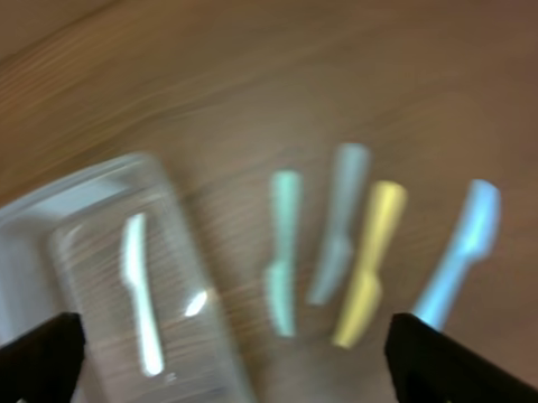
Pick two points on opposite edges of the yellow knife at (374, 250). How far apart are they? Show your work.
Real size: about 17.6 cm
Edges: (349, 347), (392, 183)
Size in pixels = sqrt((392 - 349)^2 + (347 - 183)^2) = 170 px
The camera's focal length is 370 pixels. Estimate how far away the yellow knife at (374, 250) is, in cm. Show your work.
Distance from the camera = focal length * real size / size in pixels = 370 * 17.6 / 170 = 38.3 cm
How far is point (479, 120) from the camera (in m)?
0.369
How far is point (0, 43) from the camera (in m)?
0.445
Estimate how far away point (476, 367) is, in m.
0.064
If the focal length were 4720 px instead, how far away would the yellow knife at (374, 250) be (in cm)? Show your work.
Distance from the camera = focal length * real size / size in pixels = 4720 * 17.6 / 170 = 488.7 cm
